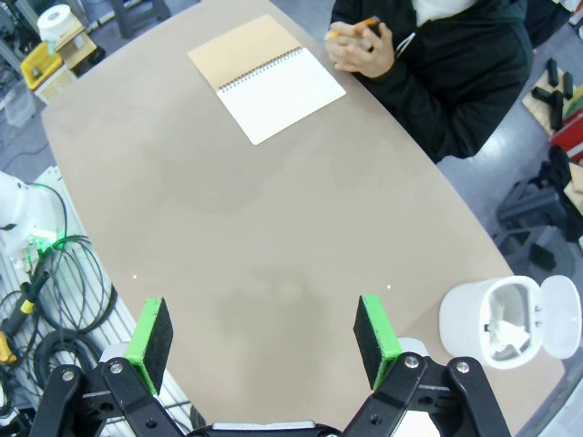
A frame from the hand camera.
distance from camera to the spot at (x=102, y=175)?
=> 55.5cm.
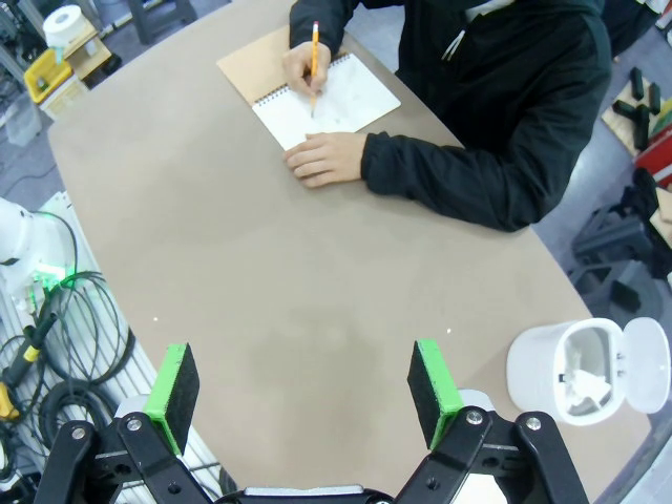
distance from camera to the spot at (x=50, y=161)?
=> 154.0cm.
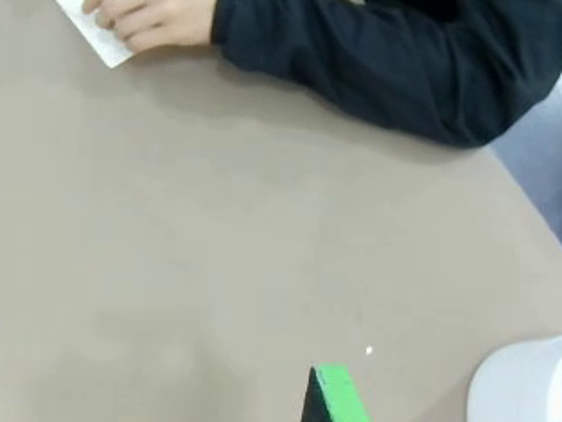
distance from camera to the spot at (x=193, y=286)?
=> 52.6cm.
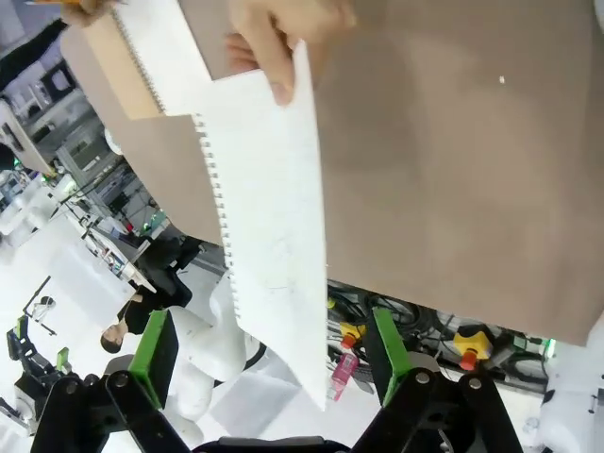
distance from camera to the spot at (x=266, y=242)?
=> 24.5cm.
